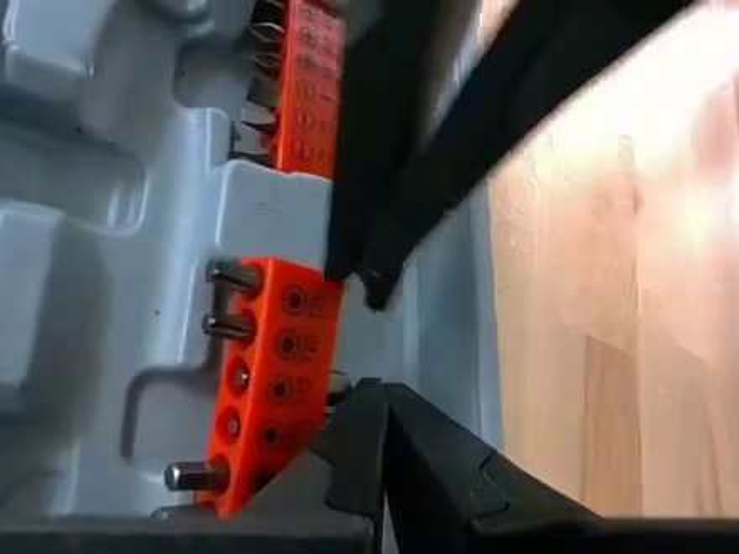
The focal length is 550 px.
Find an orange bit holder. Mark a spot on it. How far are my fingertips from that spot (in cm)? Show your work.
Where the fingertips would meet: at (377, 402), depth ≈ 11.0 cm
Orange bit holder: at (276, 366), depth ≈ 9.1 cm
Ahead = object depth − fingertip depth = 9.1 − 11.0 = -1.9 cm
Right of the fingertips ≈ -1.9 cm
Down from the fingertips ≈ -0.9 cm
Total distance = √(ahead² + right² + down²) = √((-1.9)² + (-1.9)² + (-0.9)²) = 2.8 cm
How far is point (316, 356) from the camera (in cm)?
9.6
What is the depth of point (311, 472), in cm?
6.8
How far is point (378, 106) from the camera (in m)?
0.074
